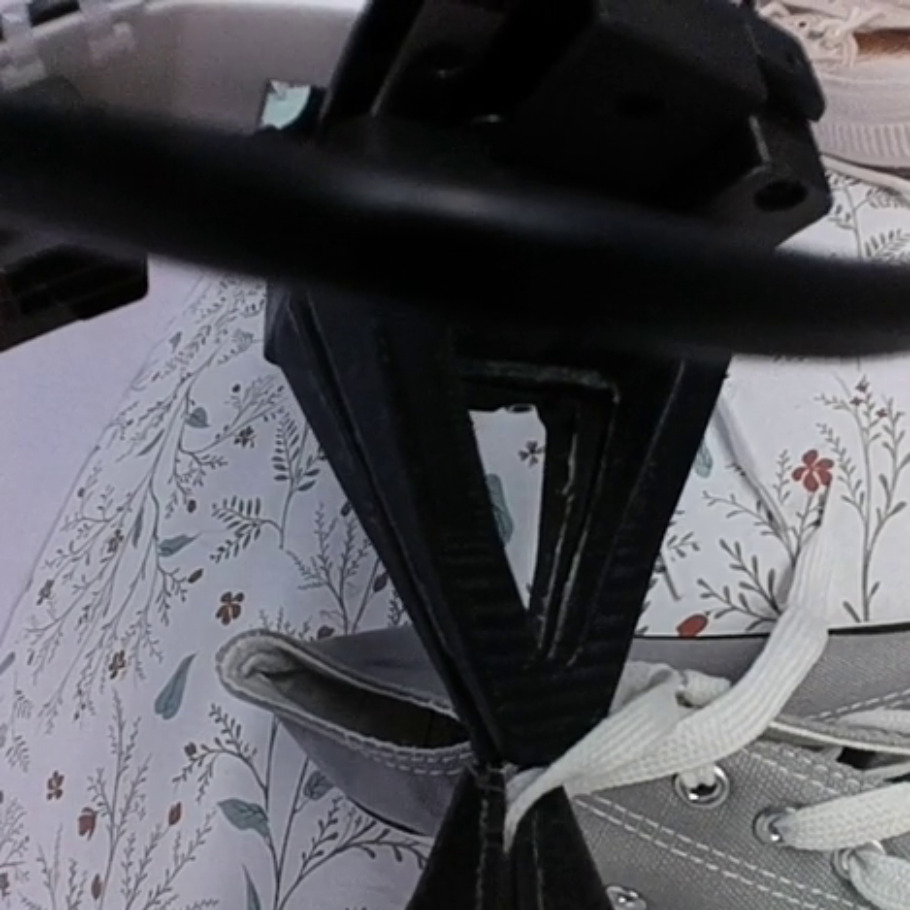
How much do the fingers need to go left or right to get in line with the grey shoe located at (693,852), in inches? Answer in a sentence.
Centering the tool tip on the grey shoe located at (693,852) calls for a sideways translation of 1.3 in to the right.
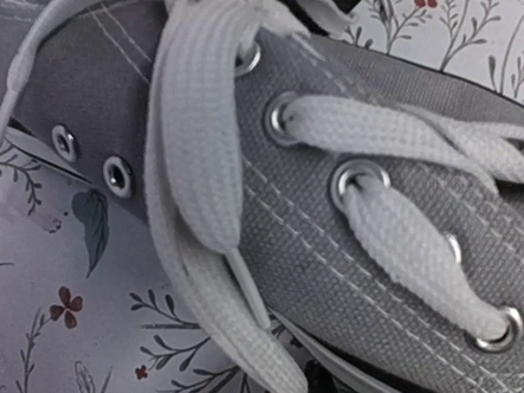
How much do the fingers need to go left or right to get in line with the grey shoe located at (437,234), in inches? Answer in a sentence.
Centering the tool tip on the grey shoe located at (437,234) calls for a sideways translation of 0.8 in to the right.
